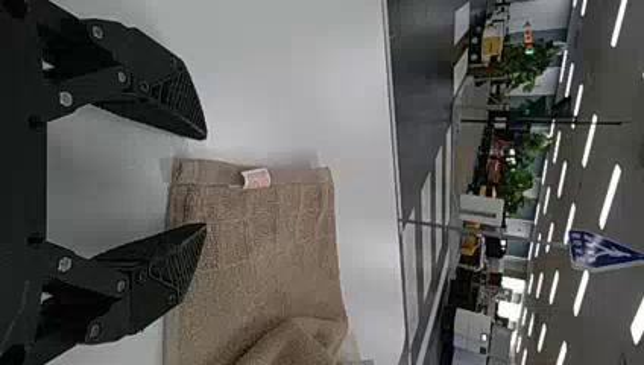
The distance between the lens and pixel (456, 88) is 6.63 metres.
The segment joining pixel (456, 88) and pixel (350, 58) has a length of 6.99 metres.
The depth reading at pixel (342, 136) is 0.41 metres.
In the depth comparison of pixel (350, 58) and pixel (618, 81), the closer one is pixel (350, 58).
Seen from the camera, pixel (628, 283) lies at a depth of 4.65 metres.
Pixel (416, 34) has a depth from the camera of 3.68 metres.
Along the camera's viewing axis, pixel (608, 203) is 5.67 metres out.
